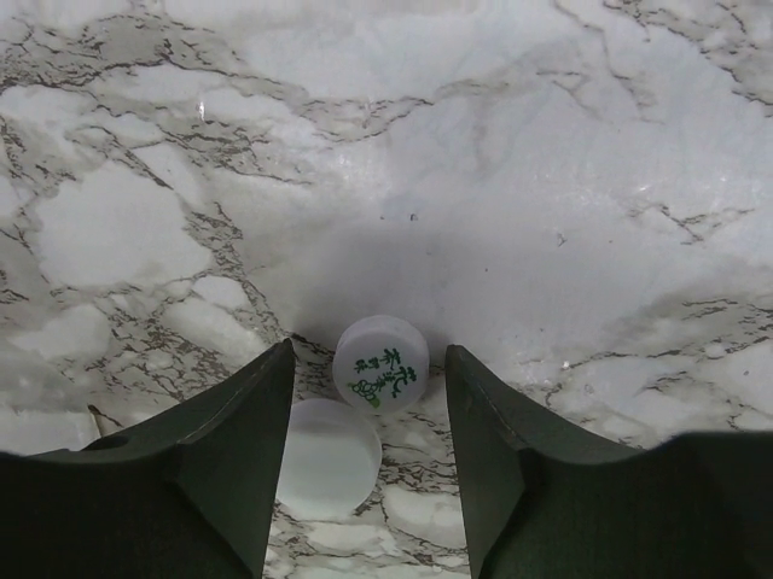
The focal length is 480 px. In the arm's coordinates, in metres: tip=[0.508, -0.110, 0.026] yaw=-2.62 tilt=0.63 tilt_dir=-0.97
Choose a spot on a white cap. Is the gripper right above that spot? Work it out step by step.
White cap: pixel (382, 352)
Going straight down, the gripper lands at: (369, 355)
Gap right in the image ≈ 0.004 m
Gap up in the image ≈ 0.003 m
Image right, in the arm's axes = (cos(yaw), sin(yaw)) = (cos(-2.62), sin(-2.62)) = (-0.867, -0.498)
Image up, in the arm's axes = (-sin(yaw), cos(yaw)) = (0.498, -0.867)
Move = gap right * image right + gap up * image up = 0.004 * (-0.867, -0.498) + 0.003 * (0.498, -0.867) = (-0.002, -0.005) m
Goal = tip + move = (0.508, -0.110) + (-0.002, -0.005) = (0.506, -0.115) m
Length of the move = sqrt((-0.002)^2 + (-0.005)^2) = 0.005 m
Lined up (within 0.02 m)? 0.005 < 0.02, so yes
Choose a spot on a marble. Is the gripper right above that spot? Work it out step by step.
Marble: pixel (529, 180)
Going straight down, the gripper lands at: (369, 355)
Gap right in the image ≈ 0.047 m
Gap up in the image ≈ 0.054 m
Image right, in the arm's axes = (cos(yaw), sin(yaw)) = (cos(-2.62), sin(-2.62)) = (-0.867, -0.498)
Image up, in the arm's axes = (-sin(yaw), cos(yaw)) = (0.498, -0.867)
Move = gap right * image right + gap up * image up = 0.047 * (-0.867, -0.498) + 0.054 * (0.498, -0.867) = (-0.014, -0.070) m
Goal = tip + move = (0.508, -0.110) + (-0.014, -0.070) = (0.494, -0.180) m
Length of the move = sqrt((-0.014)^2 + (-0.070)^2) = 0.071 m
Lined up (within 0.02 m)? 0.071 >= 0.02, so no
